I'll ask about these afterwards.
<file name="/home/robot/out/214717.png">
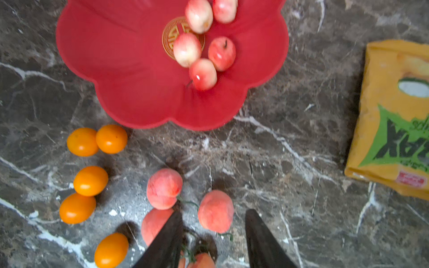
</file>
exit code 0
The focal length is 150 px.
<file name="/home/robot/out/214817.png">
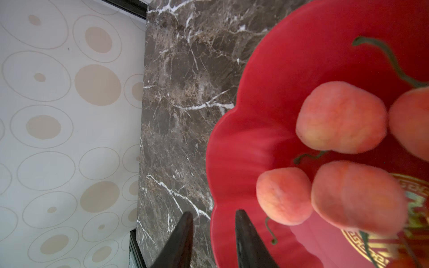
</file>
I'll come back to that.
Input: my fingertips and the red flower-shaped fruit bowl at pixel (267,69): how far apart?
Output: Distance is 10.2 cm.
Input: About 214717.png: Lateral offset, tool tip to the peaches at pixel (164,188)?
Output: Approximately 5.5 cm left.
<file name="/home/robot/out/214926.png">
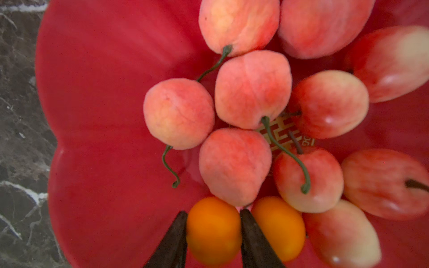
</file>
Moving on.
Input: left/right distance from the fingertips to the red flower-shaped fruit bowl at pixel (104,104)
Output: It comes to 6.5 cm left.
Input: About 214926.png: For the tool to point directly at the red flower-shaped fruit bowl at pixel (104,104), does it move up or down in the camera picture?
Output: Up, in its own frame.
